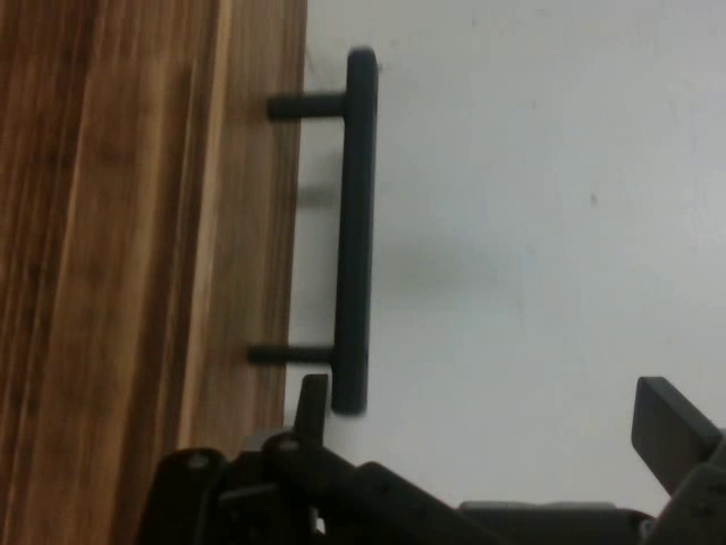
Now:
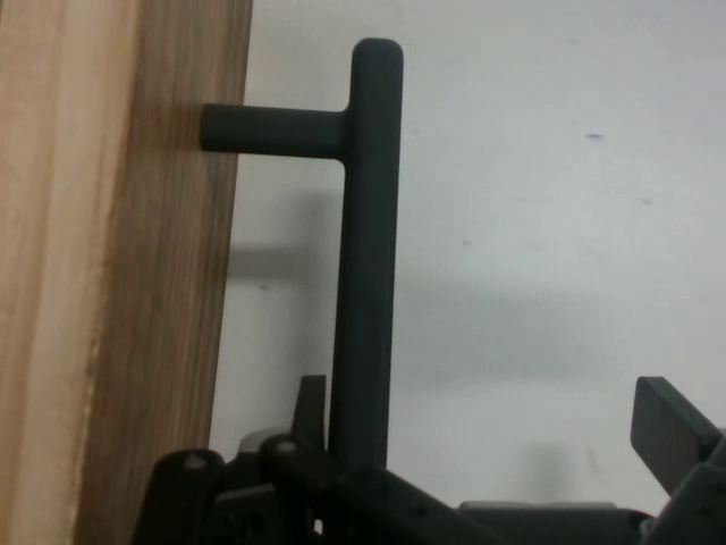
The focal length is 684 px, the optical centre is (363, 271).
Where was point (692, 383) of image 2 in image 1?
out of view
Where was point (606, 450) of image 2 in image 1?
out of view
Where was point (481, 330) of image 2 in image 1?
out of view
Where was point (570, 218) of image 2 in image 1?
out of view
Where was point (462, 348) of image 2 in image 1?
out of view
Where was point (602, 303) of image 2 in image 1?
out of view
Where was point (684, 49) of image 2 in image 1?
out of view
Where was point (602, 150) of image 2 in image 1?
out of view
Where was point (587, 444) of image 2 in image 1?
out of view
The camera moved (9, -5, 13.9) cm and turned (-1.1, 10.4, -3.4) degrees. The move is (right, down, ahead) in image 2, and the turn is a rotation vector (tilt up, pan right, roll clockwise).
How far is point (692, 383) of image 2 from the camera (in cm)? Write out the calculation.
Same point in image 1: out of view, so can't triangulate
Estimated depth ≈ 24.0 cm
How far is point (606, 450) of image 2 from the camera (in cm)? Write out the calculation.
Same point in image 1: out of view, so can't triangulate
Estimated depth ≈ 23.4 cm
